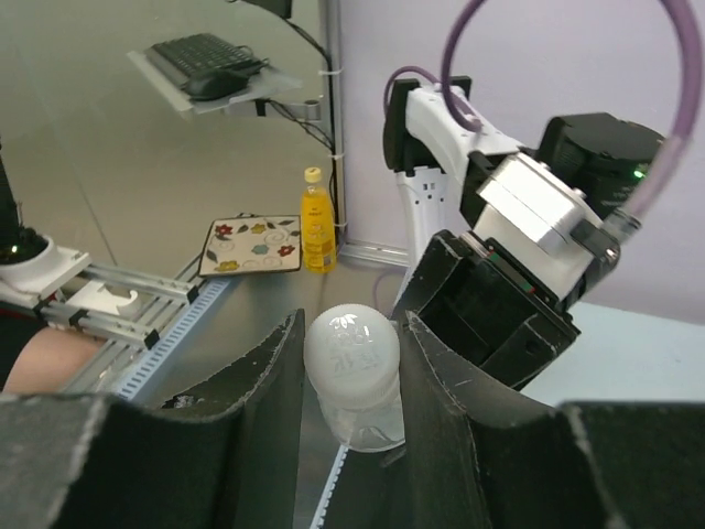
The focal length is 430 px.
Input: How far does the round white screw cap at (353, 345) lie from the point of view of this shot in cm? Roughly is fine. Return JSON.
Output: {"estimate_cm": 14}
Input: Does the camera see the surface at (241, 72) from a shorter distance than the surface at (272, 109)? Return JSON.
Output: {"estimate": true}
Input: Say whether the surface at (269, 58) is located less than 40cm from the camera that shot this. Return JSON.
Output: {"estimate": false}
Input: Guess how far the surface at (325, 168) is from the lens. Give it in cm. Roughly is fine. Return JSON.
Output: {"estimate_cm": 90}
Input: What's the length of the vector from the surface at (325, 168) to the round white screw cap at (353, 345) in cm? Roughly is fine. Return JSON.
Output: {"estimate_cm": 80}
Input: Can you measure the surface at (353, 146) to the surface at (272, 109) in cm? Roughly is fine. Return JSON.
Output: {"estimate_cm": 17}
